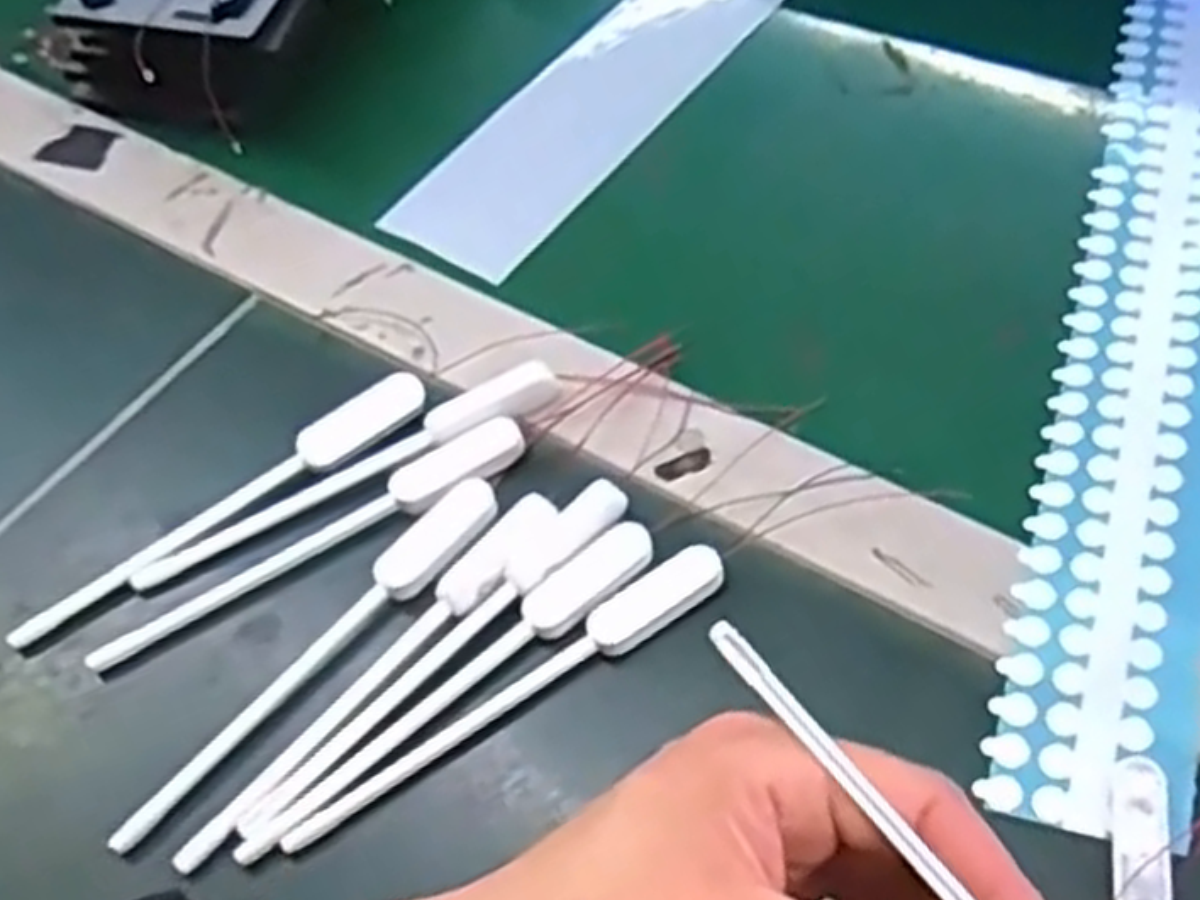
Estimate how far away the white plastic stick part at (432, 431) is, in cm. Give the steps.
Edge pixels: (132, 584), (554, 373)
True size ~ 15.2 cm
Size in pixels = sqrt((554 - 132)**2 + (584 - 373)**2) = 472 px
Focal length ~ 1260 px
Depth = focal length * true size / size in pixels = 1260 * 15.2 / 472 = 40.6 cm
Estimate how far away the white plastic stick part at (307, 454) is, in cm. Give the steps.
Edge pixels: (5, 641), (423, 386)
True size ~ 15.8 cm
Size in pixels = sqrt((423 - 5)**2 + (641 - 386)**2) = 490 px
Depth = focal length * true size / size in pixels = 1260 * 15.8 / 490 = 40.6 cm
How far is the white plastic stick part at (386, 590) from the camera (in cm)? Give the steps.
Edge pixels: (118, 856), (492, 482)
True size ~ 15.8 cm
Size in pixels = sqrt((492 - 118)**2 + (856 - 482)**2) = 529 px
Depth = focal length * true size / size in pixels = 1260 * 15.8 / 529 = 37.6 cm
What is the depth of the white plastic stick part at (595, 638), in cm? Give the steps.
Edge pixels: (277, 837), (723, 563)
True size ~ 15.3 cm
Size in pixels = sqrt((723 - 277)**2 + (837 - 563)**2) = 523 px
Depth = focal length * true size / size in pixels = 1260 * 15.3 / 523 = 36.9 cm
